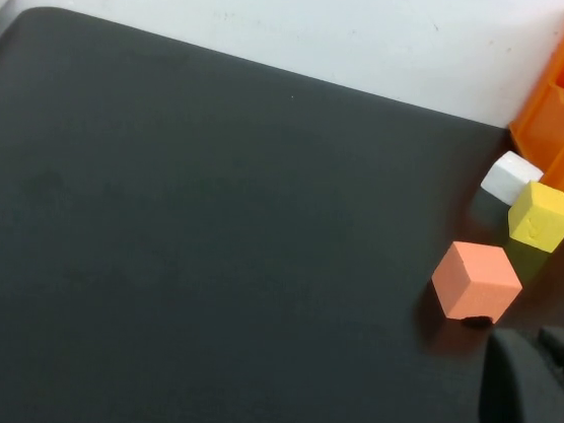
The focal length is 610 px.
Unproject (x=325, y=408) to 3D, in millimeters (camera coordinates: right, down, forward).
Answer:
(23, 103, 320)

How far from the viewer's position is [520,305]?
0.427 m

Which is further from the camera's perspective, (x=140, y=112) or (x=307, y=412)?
(x=140, y=112)

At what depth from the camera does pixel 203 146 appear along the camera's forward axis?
0.468m

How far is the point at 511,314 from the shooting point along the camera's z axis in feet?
1.367

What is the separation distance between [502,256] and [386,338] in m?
0.100

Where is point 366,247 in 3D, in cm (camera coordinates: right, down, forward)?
(5.9, 2.5, 42.8)

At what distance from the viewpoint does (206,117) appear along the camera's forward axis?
1.642ft

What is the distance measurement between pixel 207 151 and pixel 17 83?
150mm

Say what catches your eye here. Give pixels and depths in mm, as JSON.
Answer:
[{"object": "orange cube", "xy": [477, 282], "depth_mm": 375}]

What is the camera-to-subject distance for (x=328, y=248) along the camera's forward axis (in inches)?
16.40

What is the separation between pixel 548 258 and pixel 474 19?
231mm

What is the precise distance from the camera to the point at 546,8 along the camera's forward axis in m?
0.556

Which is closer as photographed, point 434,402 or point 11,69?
point 434,402

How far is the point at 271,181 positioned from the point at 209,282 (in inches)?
4.67

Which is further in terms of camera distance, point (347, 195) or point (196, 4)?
point (196, 4)

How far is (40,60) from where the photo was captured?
50.1 centimetres

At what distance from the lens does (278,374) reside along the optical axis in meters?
0.328
